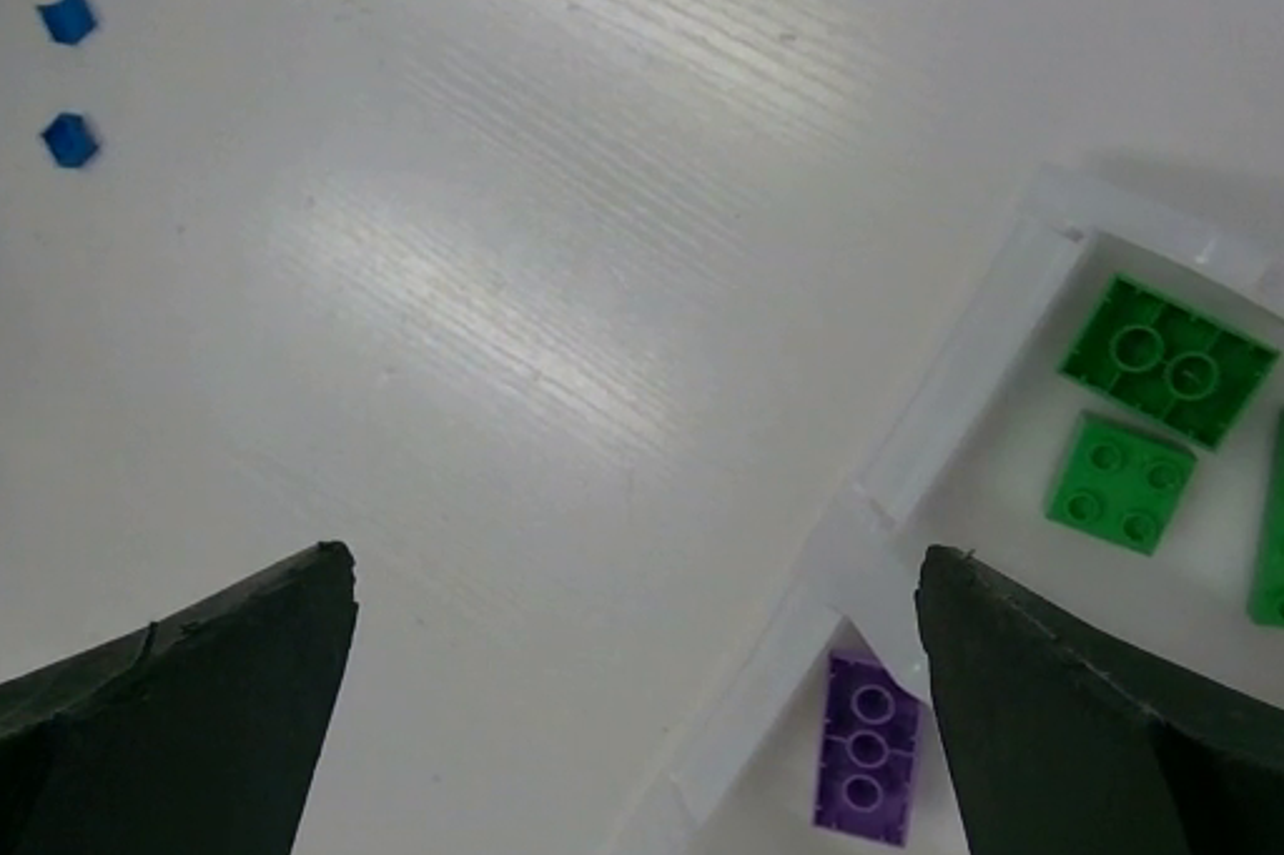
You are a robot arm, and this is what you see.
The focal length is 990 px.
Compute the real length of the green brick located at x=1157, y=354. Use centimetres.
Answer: 5 centimetres.
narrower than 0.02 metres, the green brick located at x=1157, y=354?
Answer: No.
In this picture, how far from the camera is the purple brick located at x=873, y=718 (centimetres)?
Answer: 31 centimetres.
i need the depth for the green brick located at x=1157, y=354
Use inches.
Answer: 11 inches.
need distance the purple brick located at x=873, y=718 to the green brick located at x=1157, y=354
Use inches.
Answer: 5 inches.
